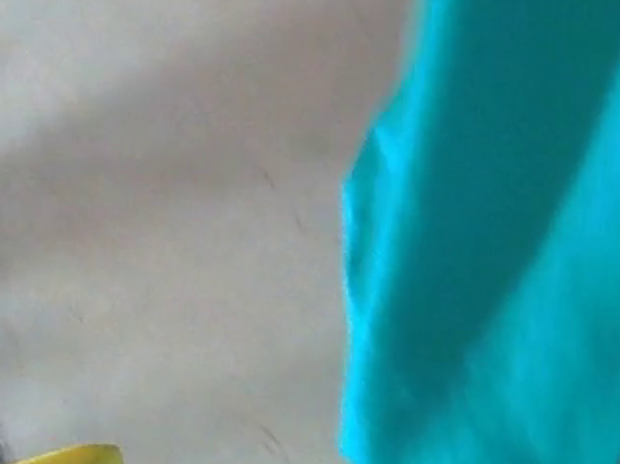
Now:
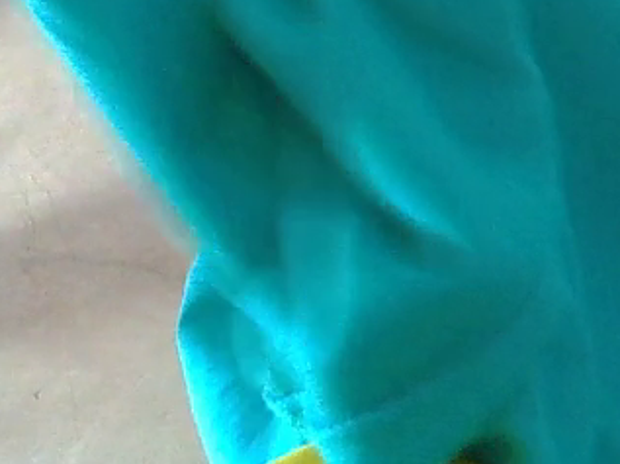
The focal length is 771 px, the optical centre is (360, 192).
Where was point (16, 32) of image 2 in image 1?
out of view
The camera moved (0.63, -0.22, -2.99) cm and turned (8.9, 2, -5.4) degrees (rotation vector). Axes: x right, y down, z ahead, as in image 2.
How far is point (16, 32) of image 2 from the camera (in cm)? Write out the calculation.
Same point in image 1: out of view, so can't triangulate
Depth by eye ≈ 51.2 cm
